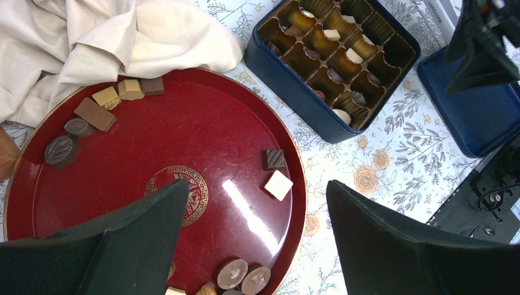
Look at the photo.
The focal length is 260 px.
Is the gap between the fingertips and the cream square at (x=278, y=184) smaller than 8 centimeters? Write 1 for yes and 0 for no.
0
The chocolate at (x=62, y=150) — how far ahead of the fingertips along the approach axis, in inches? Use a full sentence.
The fingertips would draw level with the chocolate at (x=62, y=150) after a forward move of 3.5 inches.
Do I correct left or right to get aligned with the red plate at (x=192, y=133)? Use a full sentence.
From the hand's current position, the red plate at (x=192, y=133) is to the left.
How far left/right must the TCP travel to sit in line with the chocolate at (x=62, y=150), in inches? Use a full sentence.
The arm's lateral step to align the jaws with the chocolate at (x=62, y=150) is 7.9 inches to the left.
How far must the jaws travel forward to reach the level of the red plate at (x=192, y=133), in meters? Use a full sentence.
The forward offset of the red plate at (x=192, y=133) from the gripper's fingertips along the tool axis is 0.137 meters.
